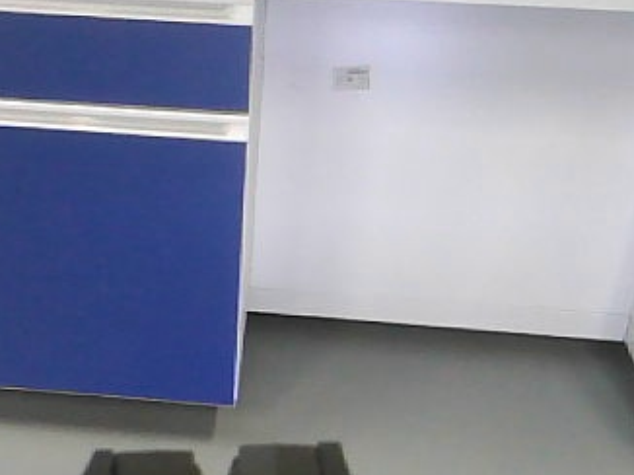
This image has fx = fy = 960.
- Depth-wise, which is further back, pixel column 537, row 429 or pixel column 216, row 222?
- pixel column 537, row 429
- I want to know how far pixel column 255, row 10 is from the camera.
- 3.7 feet
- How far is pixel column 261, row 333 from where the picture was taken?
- 5.5 feet
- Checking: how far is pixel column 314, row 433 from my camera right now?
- 4.8 feet
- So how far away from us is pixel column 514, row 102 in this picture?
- 5.0 feet
